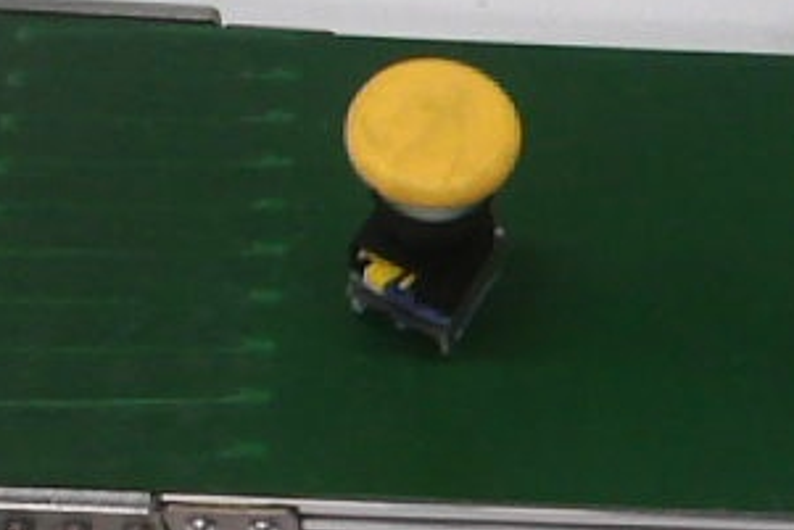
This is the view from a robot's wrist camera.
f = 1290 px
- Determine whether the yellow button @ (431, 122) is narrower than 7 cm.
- yes
